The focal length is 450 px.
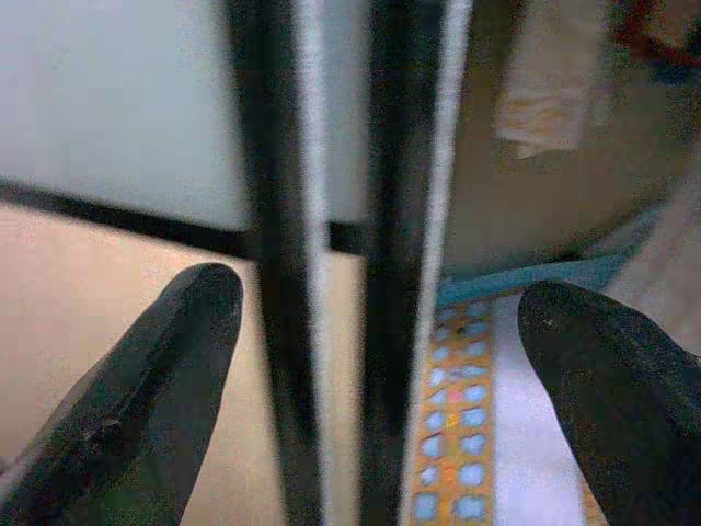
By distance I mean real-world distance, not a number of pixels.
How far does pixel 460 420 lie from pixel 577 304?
546mm

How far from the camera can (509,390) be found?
1.885ft

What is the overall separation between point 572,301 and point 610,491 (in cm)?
3.2

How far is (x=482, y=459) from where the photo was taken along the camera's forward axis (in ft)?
1.736

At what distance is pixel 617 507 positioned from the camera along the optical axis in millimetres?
70

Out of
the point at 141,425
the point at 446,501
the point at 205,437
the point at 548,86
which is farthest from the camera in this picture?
the point at 446,501

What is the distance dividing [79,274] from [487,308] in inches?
21.64

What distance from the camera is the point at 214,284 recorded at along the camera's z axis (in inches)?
3.48

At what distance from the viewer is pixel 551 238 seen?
725 mm

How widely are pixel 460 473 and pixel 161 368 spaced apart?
546mm

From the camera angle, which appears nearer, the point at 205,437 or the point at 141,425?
the point at 141,425

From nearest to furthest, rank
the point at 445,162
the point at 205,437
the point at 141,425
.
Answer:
the point at 141,425
the point at 205,437
the point at 445,162

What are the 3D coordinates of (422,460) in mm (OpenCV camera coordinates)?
(88, 253, 568)

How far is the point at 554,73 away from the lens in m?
0.437

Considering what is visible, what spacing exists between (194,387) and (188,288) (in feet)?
0.062

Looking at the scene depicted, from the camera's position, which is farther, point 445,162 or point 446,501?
point 446,501

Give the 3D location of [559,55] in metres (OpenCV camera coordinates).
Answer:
(0.199, -0.199, 0.429)

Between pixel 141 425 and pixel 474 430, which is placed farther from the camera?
pixel 474 430

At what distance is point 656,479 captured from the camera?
0.061 meters

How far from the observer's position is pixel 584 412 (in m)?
0.079

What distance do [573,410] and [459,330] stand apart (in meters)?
0.627

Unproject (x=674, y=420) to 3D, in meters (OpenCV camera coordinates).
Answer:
(0.042, 0.020, 0.058)

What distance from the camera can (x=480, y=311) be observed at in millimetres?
698
